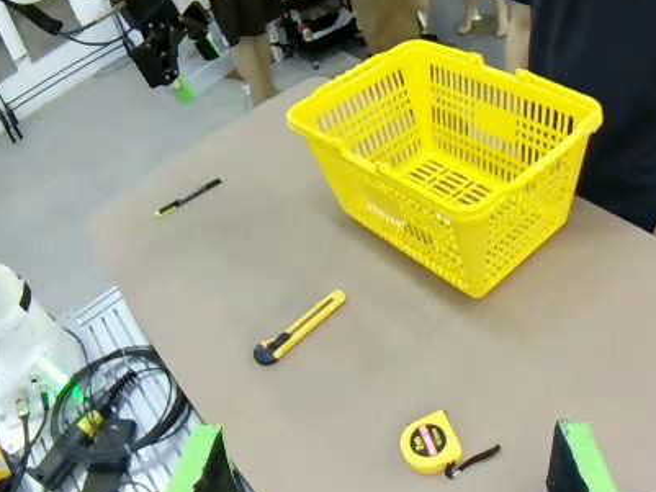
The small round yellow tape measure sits 600 millimeters from the camera.
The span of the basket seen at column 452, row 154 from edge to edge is 369 millimeters.
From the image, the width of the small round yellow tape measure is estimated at 58 millimeters.
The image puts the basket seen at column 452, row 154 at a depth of 929 millimeters.
